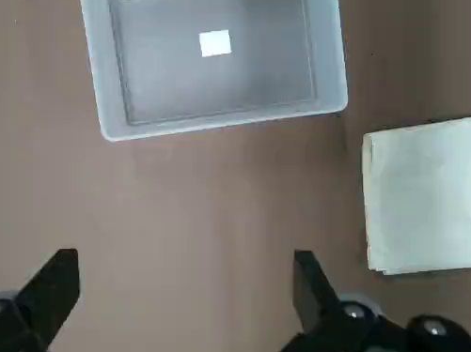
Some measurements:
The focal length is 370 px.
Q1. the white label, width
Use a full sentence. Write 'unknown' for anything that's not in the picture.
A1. The span of the white label from edge to edge is 4.5 centimeters.

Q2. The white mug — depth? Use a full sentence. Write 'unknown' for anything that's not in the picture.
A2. unknown

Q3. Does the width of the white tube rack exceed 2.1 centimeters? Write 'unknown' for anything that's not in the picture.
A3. unknown

